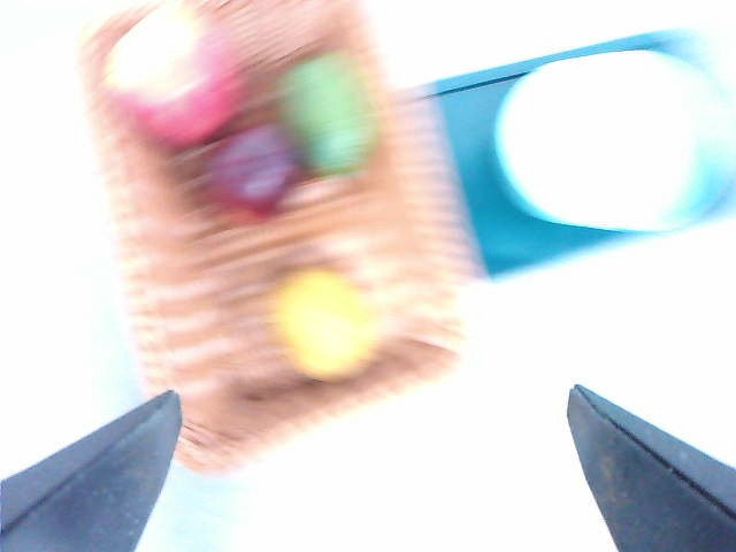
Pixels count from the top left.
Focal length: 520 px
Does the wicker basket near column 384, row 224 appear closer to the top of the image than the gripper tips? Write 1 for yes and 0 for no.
1

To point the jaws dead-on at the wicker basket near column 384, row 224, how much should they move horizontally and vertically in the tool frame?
right 0.2in, down 1.0in

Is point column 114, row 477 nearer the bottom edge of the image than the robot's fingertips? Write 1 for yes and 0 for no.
1

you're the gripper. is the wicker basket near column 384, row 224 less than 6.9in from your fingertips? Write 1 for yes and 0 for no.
0

